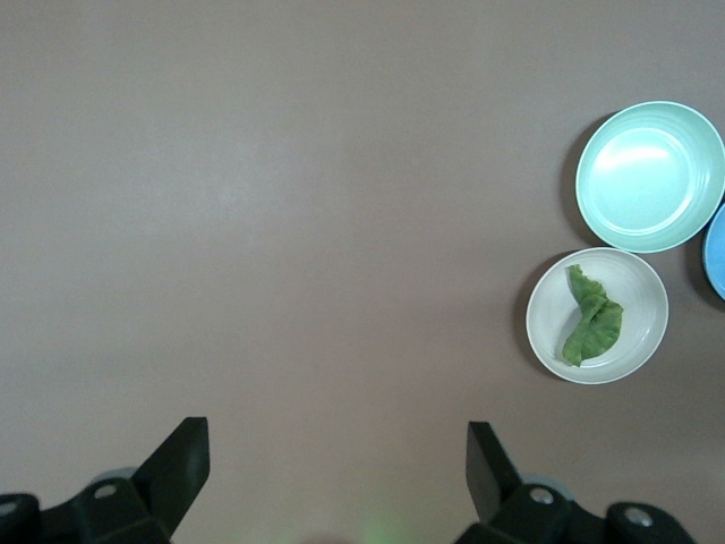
Query: Looking at this photo, what's the depth of the beige plate at pixel 596,316? A rough figure will do.
Result: 621 mm
Query: Please determine how far apart the beige plate at pixel 596,316 and point 417,203 are. A rough figure will do.
Result: 301 mm
Query: distance camera point 486,368
A rough figure will do.
Result: 652 mm
Query: Tell me how far it is between point 45,350 and point 130,368. A rough figure will do.
Result: 133 mm
